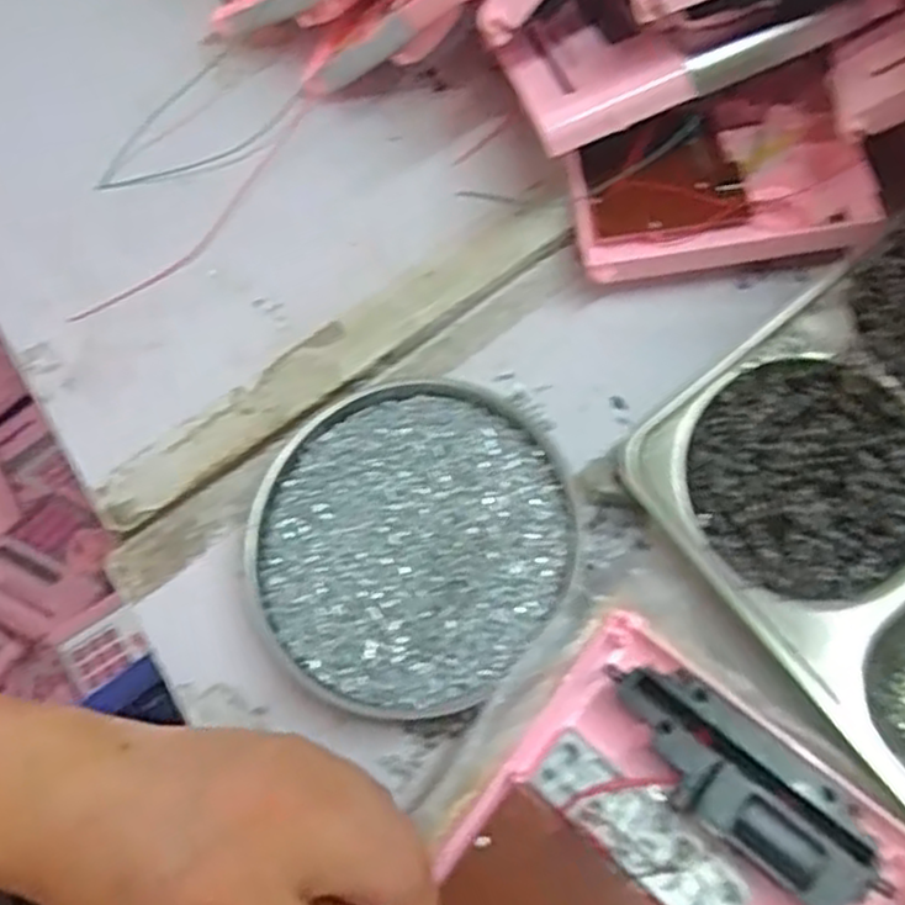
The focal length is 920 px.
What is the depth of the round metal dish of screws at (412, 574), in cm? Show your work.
Edges: (410, 382), (410, 723)
Real size ≈ 14.2 cm
Size in the image = 723 - 382 = 341 px
Depth = focal length * real size / size in the image = 920 * 14.2 / 341 = 38.3 cm
